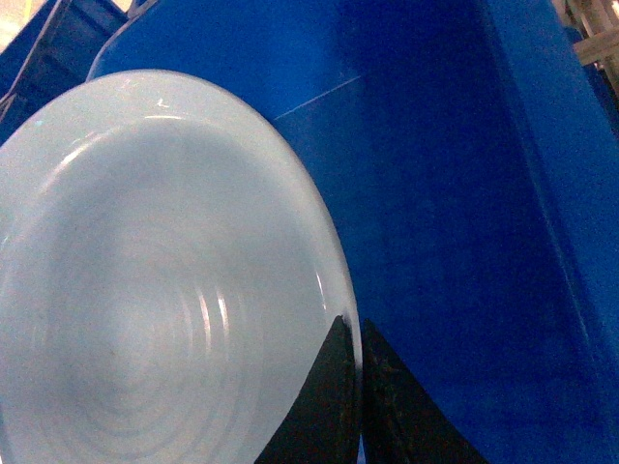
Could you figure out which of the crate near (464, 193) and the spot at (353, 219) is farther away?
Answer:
The spot at (353, 219)
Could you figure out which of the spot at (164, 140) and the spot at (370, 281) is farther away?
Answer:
The spot at (370, 281)
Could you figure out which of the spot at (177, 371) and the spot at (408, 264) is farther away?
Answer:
The spot at (408, 264)
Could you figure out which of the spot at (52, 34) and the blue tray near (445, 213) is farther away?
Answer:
The spot at (52, 34)
